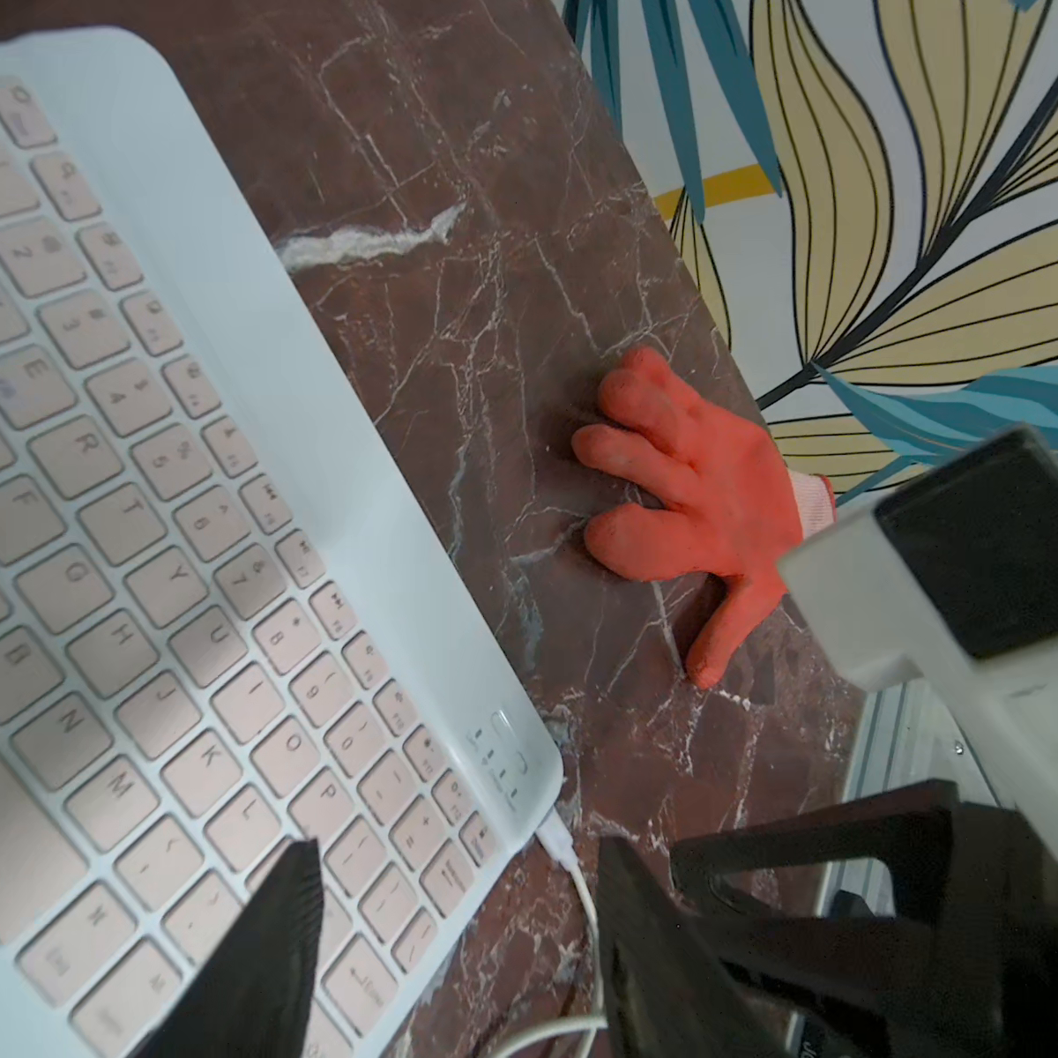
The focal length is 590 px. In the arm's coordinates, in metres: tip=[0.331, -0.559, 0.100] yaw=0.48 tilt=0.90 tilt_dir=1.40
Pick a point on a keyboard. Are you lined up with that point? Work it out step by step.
Keyboard: pixel (48, 629)
Spot straight below the gripper: (282, 784)
Error right in the image: about -0.055 m
Error up in the image: about 0.035 m
Image right, in the arm's axes = (cos(yaw), sin(yaw)) = (cos(0.48), sin(0.48)) = (0.887, 0.462)
Image up, in the arm's axes = (-sin(yaw), cos(yaw)) = (-0.462, 0.887)
Move = error right * image right + error up * image up = -0.055 * (0.887, 0.462) + 0.035 * (-0.462, 0.887) = (-0.065, 0.006) m
Goal = tip + move = (0.331, -0.559) + (-0.065, 0.006) = (0.266, -0.553) m
Length of the move = sqrt((-0.065)^2 + 0.006^2) = 0.065 m
Lined up (within 0.02 m)? 0.065 >= 0.02, so no
